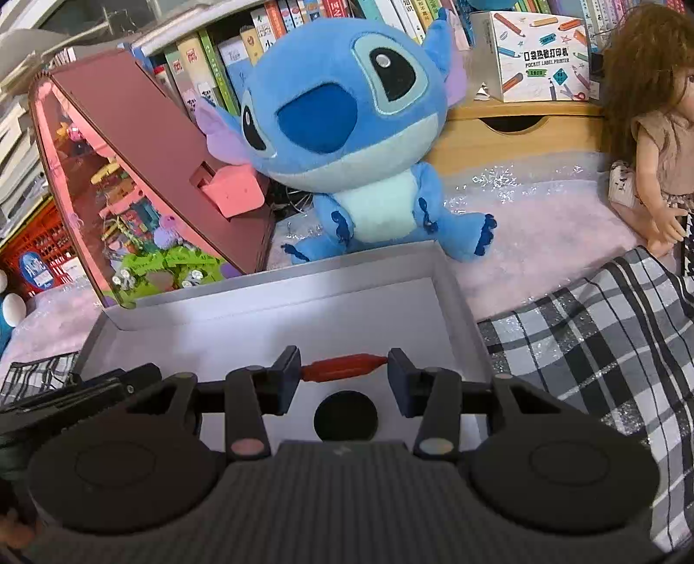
camera depth of pixel (530, 316) = 178mm
pixel (269, 309) vs pixel (266, 149) nearer camera = pixel (266, 149)
camera range to pixel (172, 274) = 251mm
estimated depth of pixel (305, 268) = 217mm
pixel (305, 268) / pixel (530, 316) distance = 152mm
sensor-to-pixel (443, 134) distance = 271mm
distance camera to pixel (564, 272) = 195mm
